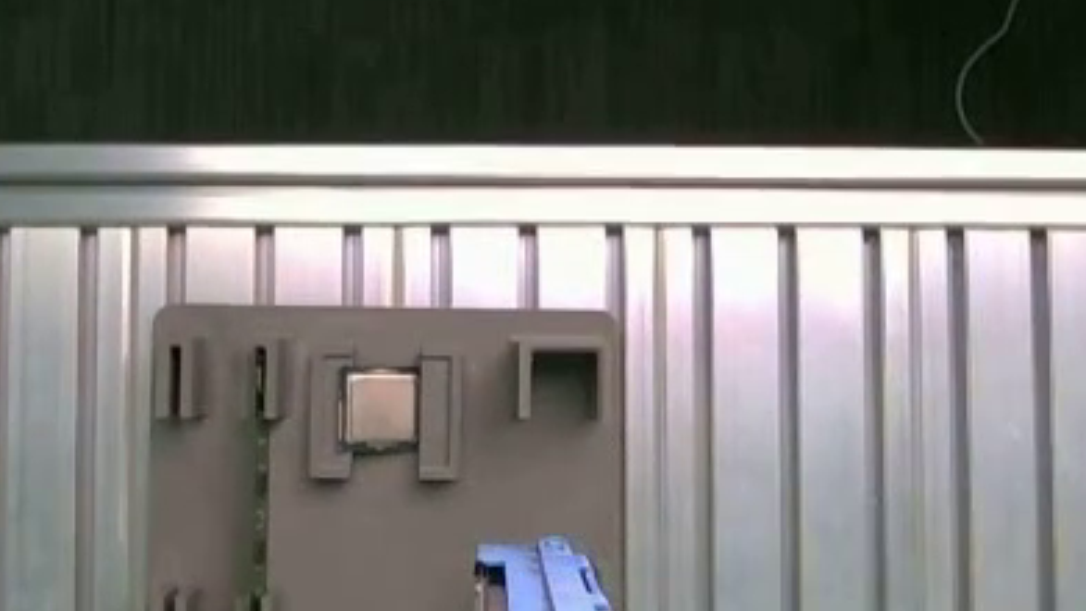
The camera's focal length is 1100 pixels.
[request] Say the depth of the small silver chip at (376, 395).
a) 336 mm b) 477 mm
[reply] b) 477 mm
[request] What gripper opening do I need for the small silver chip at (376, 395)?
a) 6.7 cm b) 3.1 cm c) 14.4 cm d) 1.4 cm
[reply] b) 3.1 cm
